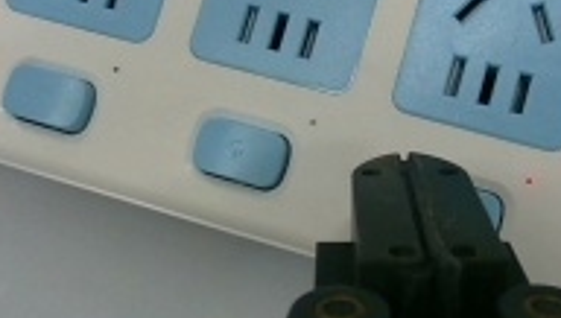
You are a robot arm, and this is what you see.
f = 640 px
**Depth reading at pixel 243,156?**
0.124 meters

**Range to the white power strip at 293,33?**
0.127 meters

